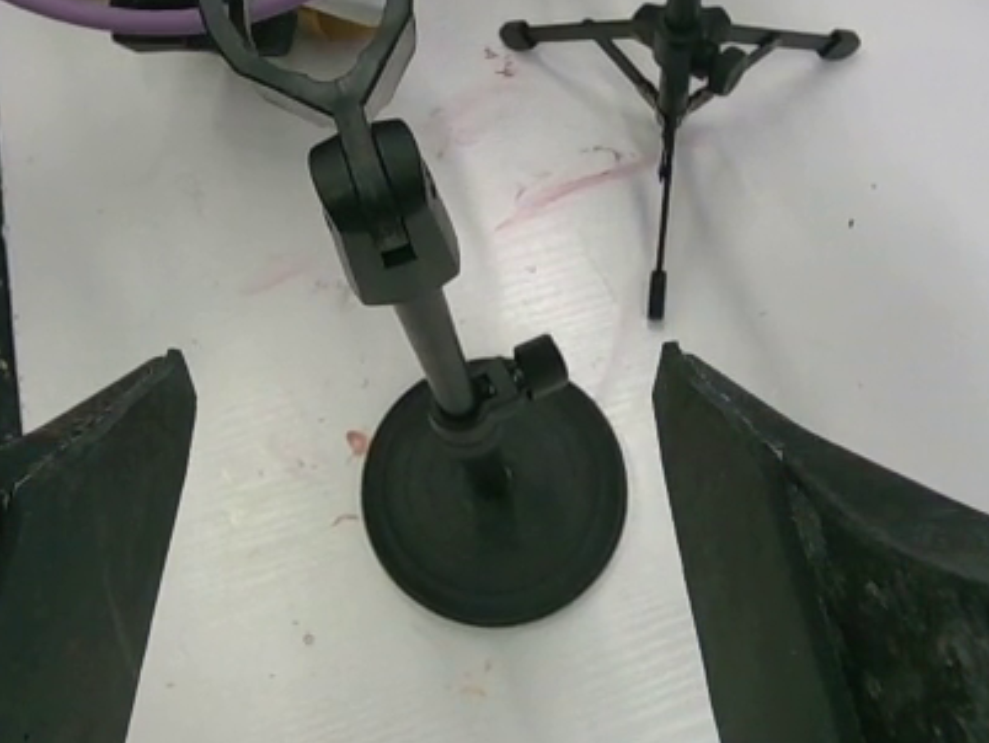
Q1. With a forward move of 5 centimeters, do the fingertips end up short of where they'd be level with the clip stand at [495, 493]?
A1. yes

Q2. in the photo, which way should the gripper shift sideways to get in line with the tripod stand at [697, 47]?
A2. right

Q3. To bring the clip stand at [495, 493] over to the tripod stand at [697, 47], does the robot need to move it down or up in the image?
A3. up

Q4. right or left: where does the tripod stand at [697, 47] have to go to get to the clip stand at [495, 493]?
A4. left

